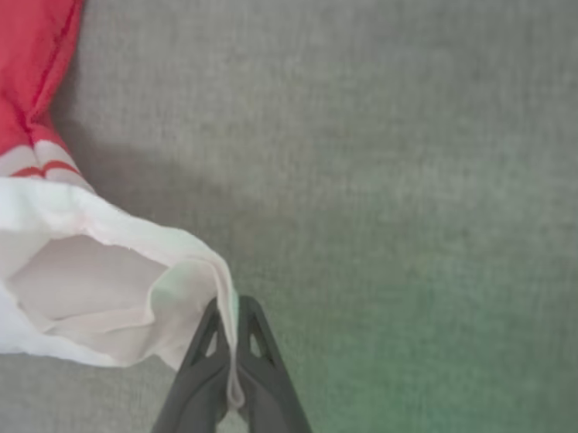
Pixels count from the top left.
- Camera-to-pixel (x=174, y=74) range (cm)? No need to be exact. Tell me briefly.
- Somewhere near 14 cm.
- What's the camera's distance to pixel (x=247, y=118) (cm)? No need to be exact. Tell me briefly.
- About 13 cm from the camera.
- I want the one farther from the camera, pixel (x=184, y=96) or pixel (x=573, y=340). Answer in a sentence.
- Pixel (x=184, y=96), it's more distant.
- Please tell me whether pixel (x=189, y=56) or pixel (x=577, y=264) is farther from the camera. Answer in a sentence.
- That's pixel (x=189, y=56).
